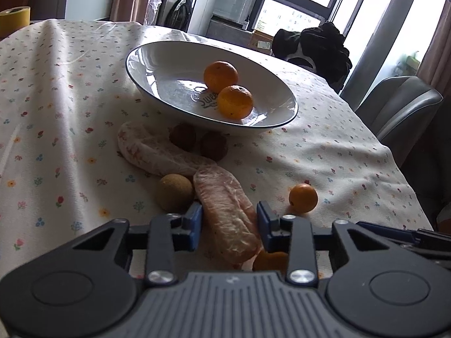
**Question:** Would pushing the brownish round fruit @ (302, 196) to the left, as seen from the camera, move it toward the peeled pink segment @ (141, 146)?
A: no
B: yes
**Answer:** B

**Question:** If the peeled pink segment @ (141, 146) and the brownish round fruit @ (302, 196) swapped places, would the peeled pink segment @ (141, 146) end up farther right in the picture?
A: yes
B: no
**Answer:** A

